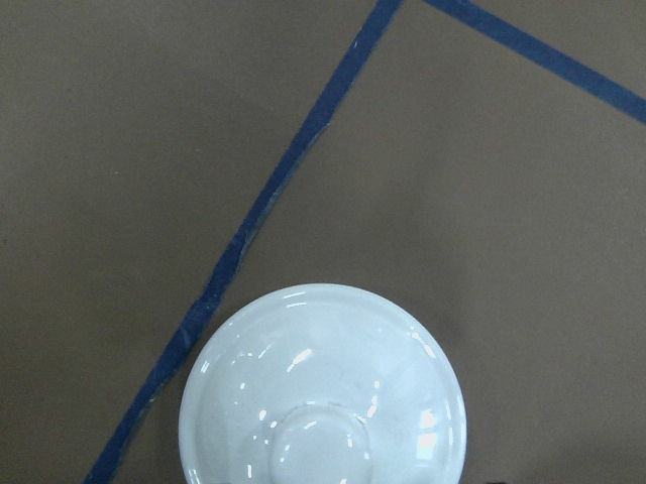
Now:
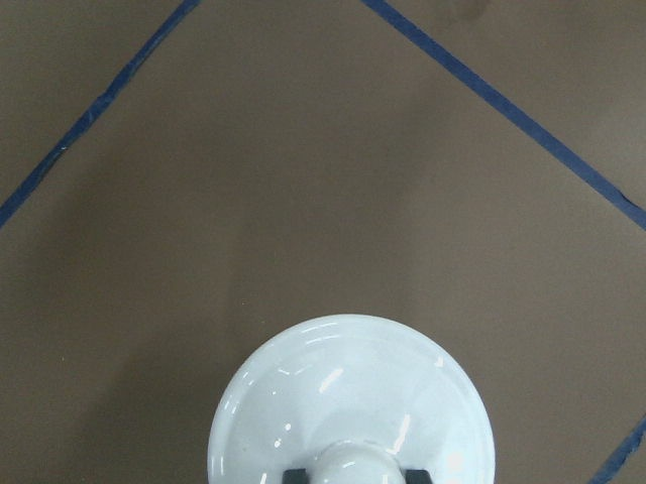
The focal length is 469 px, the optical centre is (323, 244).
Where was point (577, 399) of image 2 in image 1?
out of view
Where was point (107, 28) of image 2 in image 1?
[187, 191]
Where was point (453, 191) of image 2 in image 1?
out of view
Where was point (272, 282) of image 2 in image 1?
out of view
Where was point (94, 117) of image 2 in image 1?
[194, 339]
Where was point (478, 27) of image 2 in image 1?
out of view
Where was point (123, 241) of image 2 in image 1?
out of view
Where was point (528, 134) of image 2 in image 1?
out of view
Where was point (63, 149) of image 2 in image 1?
[153, 402]
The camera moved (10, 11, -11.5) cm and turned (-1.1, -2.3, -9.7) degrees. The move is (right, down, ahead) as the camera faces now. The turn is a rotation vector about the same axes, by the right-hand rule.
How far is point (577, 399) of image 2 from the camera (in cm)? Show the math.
Same point in image 1: out of view, so can't triangulate
Depth by eye ≈ 28.6 cm
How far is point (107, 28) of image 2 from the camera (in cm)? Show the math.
Same point in image 1: (187, 191)
Lens distortion: small
With the camera's turn undone = (187, 191) rotated by (1.1, 2.3, 9.7) degrees = (218, 162)
Parallax in y = 162 - 28 = 134 px
Pixels from centre = 162 - 244 = -82 px
Depth = (focal length · move down - pixels from centre · move ahead) / parallax = (469 · 11 - (-82) · (-11.5)) / 134 = (5159 - 943) / 134 = 4216 / 134 = 31.5 cm
